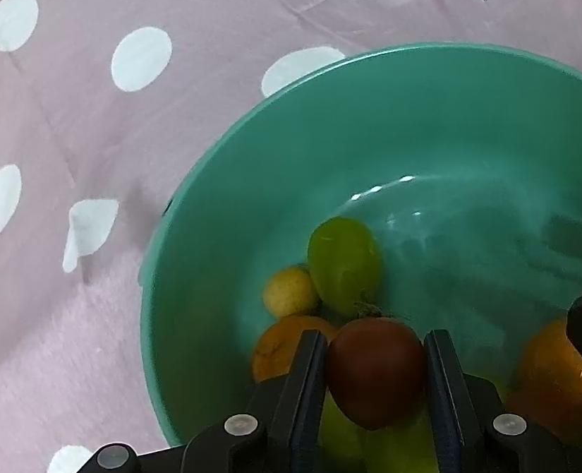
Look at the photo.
What's the camera's distance to the spot at 236,116? 31.5 centimetres
Work out how far the spot at 5,205 is from the camera's viewpoint. 37.2 centimetres
I'd like to know the distance between the spot at 190,8 and the spot at 483,386. 41.9 centimetres
What's the z-distance of the spot at 190,8 from the camera? 38.2 centimetres
Between the spot at 236,116 and the spot at 137,212, how far is it? 10.2 centimetres
Judging from the image, how far is the spot at 498,62 from the spot at 5,205? 43.7 centimetres
The spot at 530,411 is it farther from camera than the spot at 498,62? True or false? false
Estimate how far from the lens the spot at 137,212 is. 28.2 centimetres
